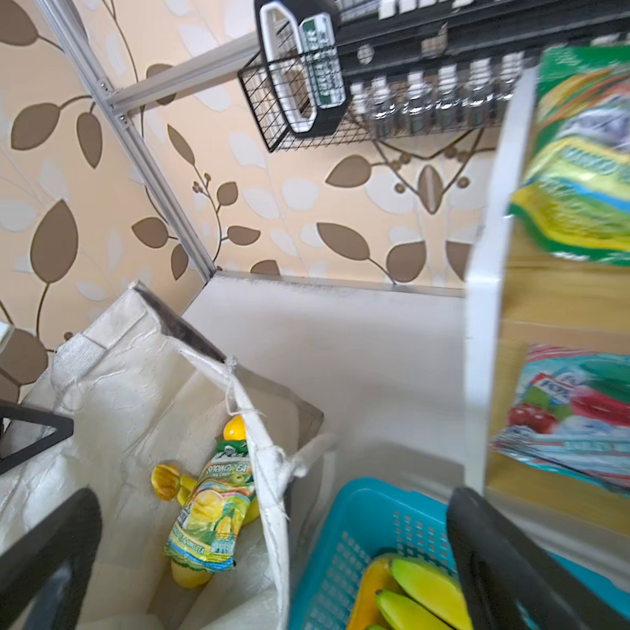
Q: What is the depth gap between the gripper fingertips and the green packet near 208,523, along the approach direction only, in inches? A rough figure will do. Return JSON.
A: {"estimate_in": 7}
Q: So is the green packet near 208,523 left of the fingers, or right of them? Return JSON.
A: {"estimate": "left"}
